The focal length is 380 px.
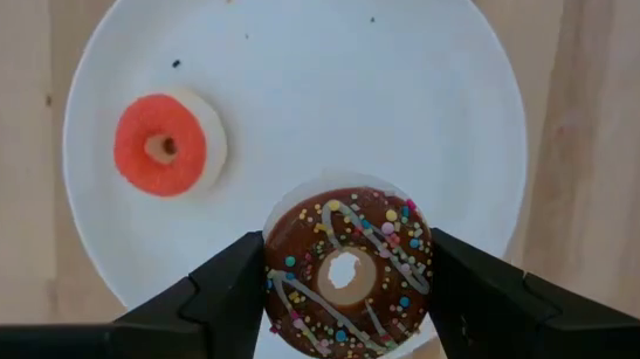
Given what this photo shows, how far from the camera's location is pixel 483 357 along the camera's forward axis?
0.075 metres

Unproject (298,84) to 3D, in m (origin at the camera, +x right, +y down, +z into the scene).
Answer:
(-0.010, -0.043, 0.171)

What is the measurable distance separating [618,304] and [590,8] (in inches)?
5.60

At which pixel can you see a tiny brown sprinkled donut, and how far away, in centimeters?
[349,276], 9.5 centimeters

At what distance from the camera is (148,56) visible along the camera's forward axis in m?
0.166

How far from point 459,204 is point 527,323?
113 millimetres

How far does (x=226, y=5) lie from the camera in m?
0.164

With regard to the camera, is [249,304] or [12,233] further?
[12,233]

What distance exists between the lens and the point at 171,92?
156 mm

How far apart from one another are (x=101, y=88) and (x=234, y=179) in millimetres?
71

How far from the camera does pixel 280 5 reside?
0.164 metres

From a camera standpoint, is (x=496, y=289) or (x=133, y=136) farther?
(x=133, y=136)

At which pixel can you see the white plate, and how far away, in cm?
(440,97), 16.7 cm

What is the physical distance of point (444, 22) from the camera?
15.6cm

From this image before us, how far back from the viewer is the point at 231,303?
70mm

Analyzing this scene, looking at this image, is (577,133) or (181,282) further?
(577,133)

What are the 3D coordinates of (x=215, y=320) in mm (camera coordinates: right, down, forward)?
(-17, 23, 62)

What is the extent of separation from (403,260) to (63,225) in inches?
7.08

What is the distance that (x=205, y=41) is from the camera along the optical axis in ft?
0.547

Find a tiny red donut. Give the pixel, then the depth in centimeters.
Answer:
(166,144), 16.4 centimeters
